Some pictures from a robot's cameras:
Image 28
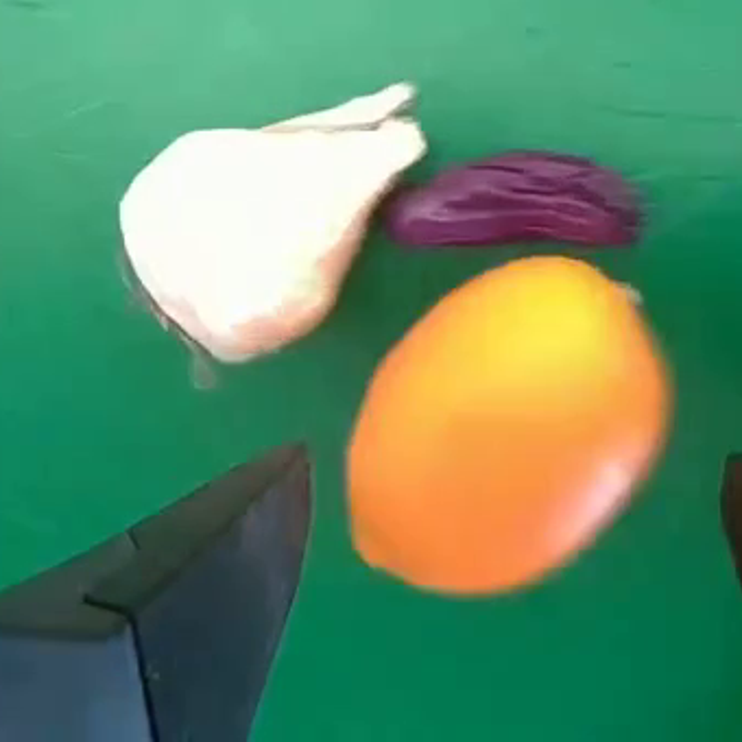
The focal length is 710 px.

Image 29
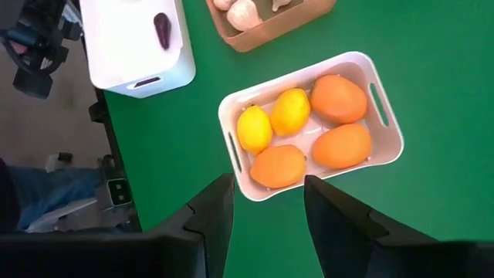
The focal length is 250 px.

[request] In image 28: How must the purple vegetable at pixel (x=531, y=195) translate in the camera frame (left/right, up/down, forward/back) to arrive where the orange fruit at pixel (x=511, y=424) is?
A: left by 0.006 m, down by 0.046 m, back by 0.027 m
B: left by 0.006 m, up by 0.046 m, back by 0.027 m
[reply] A
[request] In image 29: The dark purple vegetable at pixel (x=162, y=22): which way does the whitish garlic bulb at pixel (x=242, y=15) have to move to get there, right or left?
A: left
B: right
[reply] A
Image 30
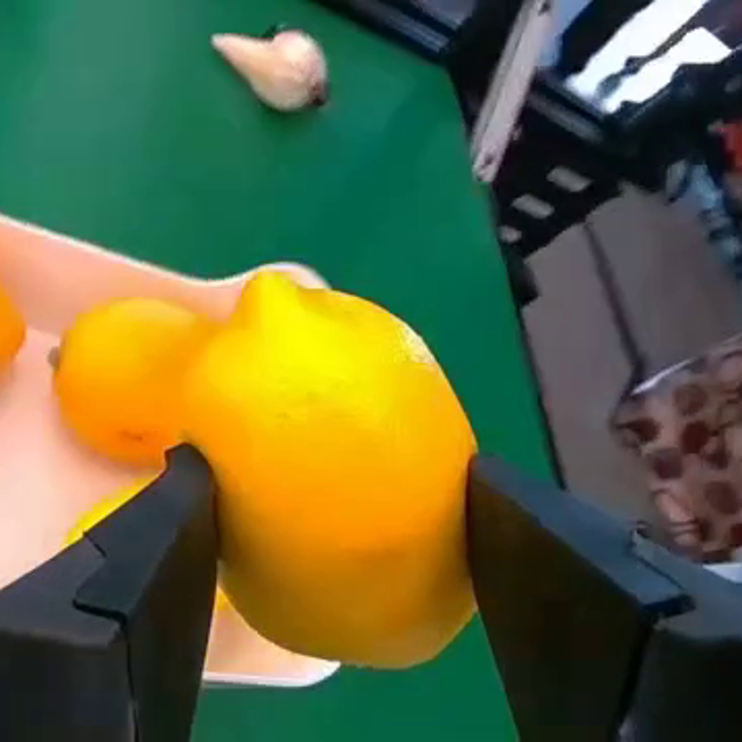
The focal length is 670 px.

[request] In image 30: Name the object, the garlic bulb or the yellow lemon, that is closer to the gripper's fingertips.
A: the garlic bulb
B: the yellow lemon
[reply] B
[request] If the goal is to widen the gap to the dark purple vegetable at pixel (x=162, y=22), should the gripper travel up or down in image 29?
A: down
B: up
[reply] A
